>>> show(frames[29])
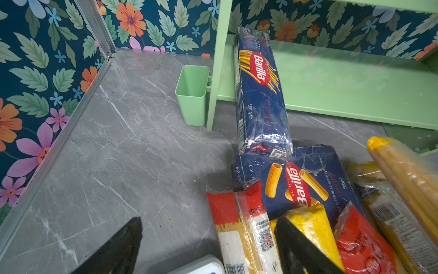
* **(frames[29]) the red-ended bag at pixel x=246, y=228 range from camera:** 0.209m.
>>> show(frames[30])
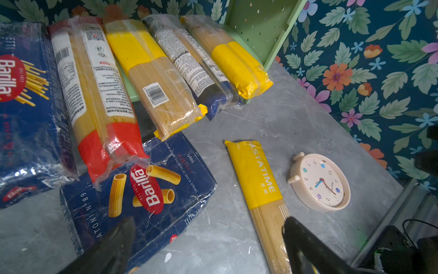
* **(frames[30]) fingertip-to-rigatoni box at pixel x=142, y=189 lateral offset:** Left 0.105m.
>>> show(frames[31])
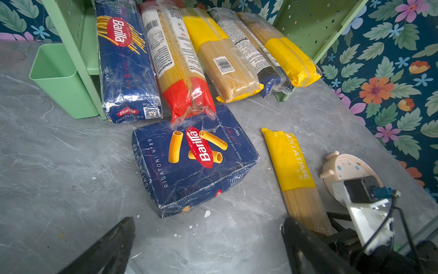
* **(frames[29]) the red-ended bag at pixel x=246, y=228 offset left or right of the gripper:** Right 0.052m.
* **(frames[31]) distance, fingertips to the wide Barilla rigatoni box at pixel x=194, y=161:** 0.171m.
